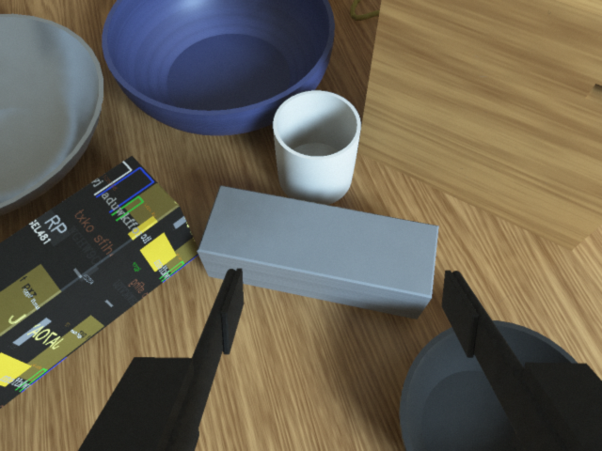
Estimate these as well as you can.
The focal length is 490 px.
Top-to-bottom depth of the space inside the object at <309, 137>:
48 mm
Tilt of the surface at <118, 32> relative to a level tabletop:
82°
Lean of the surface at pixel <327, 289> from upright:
0°
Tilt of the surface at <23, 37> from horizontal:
58°
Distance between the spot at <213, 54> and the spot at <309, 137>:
116 mm
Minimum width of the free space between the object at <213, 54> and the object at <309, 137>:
6 mm
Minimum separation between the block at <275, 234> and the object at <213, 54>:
43 mm
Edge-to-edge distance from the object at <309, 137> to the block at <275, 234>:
18 mm
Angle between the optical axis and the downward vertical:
28°
